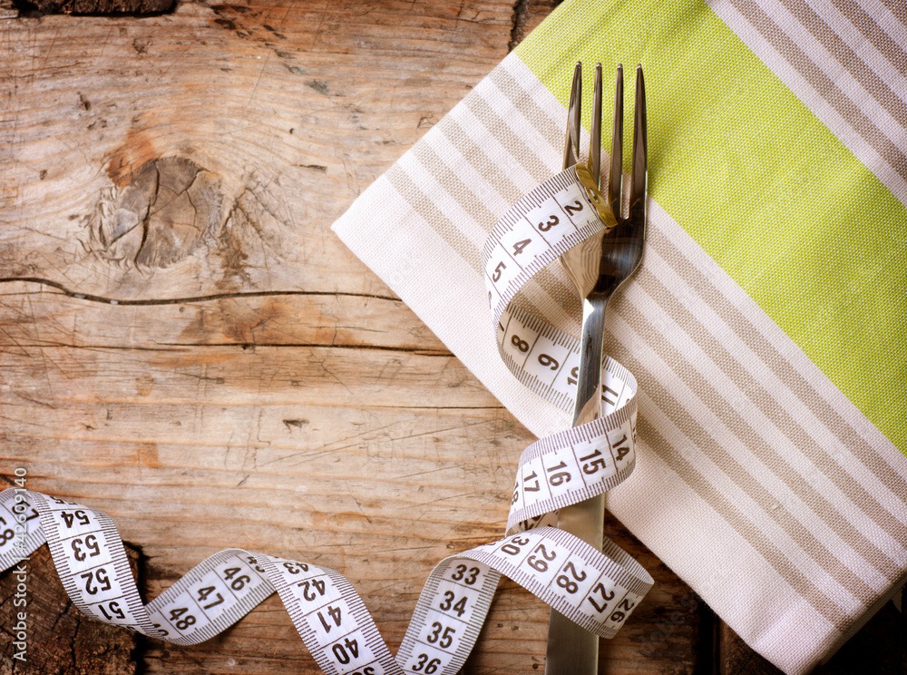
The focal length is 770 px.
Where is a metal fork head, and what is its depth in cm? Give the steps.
Location: (631, 229)
Opposite edges: (608, 296), (620, 65)
Apparent size = √((620 - 608)² + (296 - 65)²) = 231 px
Actual size ≈ 6.9 cm
Distance = focal length × actual size / apparent size = 770 × 6.9 / 231 = 23.0 cm
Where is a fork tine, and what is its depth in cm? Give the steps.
Location: (638, 156)
Opposite edges: (637, 223), (640, 65)
Apparent size = √((640 - 637)² + (223 - 65)²) = 158 px
Actual size ≈ 4.7 cm
Distance = focal length × actual size / apparent size = 770 × 4.7 / 158 = 22.9 cm
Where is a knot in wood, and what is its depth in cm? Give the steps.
Location: (158, 214)
Opposite edges: (92, 249), (219, 180)
Apparent size = √((219 - 92)² + (249 - 180)²) = 145 px
Actual size ≈ 4.8 cm
Distance = focal length × actual size / apparent size = 770 × 4.8 / 145 = 25.5 cm
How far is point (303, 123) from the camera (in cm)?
25.7
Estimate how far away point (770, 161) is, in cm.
22.8
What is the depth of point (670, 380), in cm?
22.8
